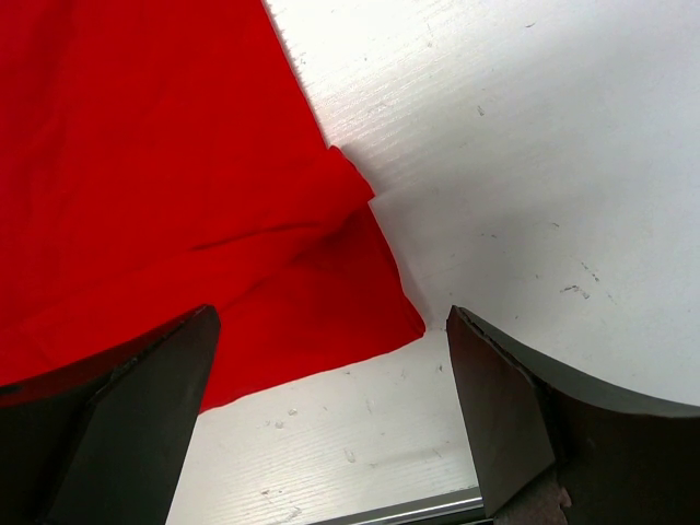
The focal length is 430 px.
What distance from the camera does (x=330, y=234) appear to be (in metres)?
0.216

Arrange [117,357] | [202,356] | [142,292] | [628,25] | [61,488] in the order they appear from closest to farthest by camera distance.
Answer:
[61,488] → [117,357] → [202,356] → [628,25] → [142,292]

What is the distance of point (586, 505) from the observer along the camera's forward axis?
68 millimetres

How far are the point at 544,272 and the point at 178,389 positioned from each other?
18.1 cm

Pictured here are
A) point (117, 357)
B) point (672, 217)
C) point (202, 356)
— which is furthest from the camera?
point (672, 217)

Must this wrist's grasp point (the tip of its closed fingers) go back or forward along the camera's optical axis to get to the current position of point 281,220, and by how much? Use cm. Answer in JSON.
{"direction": "forward", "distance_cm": 6.6}

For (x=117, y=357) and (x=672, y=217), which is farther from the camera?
(x=672, y=217)

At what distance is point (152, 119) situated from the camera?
20.0 cm

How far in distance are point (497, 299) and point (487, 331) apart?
4.65 inches

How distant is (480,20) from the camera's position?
171mm

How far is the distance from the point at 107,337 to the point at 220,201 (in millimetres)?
121

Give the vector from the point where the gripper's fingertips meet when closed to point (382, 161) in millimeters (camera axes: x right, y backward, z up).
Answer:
(21, -51, 67)

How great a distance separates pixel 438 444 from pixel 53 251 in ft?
0.851

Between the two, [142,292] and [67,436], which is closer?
[67,436]

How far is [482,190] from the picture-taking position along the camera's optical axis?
203mm

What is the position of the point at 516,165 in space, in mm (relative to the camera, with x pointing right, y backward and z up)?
(76, -196, 47)

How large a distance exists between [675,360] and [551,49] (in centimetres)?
18.1

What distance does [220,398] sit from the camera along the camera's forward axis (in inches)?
10.84

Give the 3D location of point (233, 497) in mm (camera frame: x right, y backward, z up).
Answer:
(-89, -323, -173)

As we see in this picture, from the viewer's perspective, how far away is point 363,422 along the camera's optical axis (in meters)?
0.276

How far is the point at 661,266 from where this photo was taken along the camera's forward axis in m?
0.210

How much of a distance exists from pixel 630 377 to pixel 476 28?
8.07 inches

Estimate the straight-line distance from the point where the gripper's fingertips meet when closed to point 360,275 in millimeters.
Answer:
76

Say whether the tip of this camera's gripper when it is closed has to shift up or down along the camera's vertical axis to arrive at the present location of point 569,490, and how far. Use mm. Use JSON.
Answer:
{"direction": "down", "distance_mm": 20}

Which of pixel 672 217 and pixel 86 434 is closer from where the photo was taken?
pixel 86 434

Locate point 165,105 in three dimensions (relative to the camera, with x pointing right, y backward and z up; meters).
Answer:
(-0.085, -0.196, 0.076)

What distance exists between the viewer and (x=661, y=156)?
0.188m
